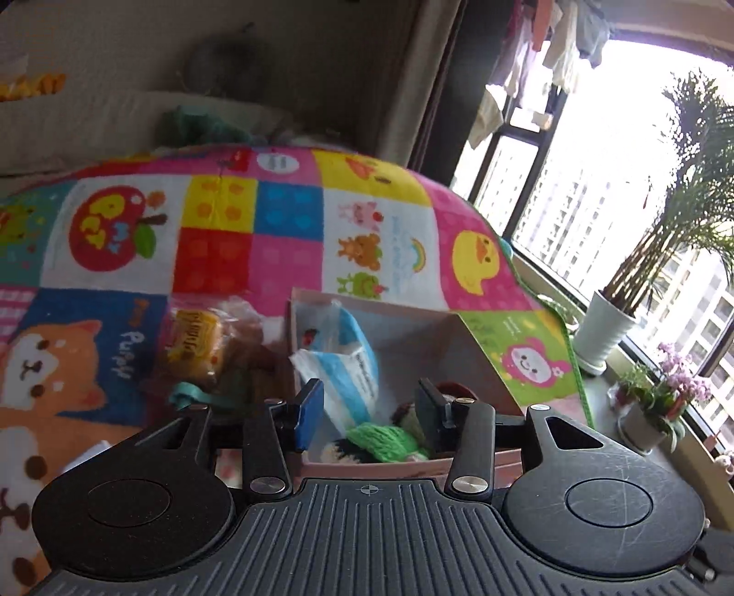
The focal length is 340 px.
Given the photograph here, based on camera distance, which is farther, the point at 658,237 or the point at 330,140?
the point at 658,237

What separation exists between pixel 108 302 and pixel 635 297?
79.41 inches

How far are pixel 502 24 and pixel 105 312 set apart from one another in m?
1.327

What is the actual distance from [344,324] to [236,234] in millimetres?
210

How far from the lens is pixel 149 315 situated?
12.47 inches

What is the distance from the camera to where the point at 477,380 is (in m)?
0.335

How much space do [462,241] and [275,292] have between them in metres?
0.336

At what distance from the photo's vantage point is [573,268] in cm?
215.7

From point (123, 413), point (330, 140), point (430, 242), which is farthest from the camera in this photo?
point (330, 140)

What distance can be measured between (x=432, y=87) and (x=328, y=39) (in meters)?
0.547

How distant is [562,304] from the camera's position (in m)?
2.057

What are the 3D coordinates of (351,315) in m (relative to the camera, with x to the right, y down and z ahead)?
(-0.016, 0.013, 0.323)

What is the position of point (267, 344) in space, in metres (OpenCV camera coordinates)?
(-0.103, 0.044, 0.338)

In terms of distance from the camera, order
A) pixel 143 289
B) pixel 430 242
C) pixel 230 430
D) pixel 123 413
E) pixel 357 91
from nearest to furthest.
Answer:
pixel 230 430
pixel 123 413
pixel 143 289
pixel 430 242
pixel 357 91

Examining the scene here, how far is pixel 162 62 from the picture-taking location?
81.8 cm

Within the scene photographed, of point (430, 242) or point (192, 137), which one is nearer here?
point (430, 242)

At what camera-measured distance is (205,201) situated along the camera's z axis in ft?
1.329

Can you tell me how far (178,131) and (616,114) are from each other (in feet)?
8.334

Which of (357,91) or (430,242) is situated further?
(357,91)

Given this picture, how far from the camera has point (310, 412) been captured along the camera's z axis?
0.109m

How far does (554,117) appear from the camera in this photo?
2.095 m

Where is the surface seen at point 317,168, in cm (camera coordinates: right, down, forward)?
(-8.4, -21.8, 52.5)

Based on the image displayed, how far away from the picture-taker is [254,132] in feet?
2.949
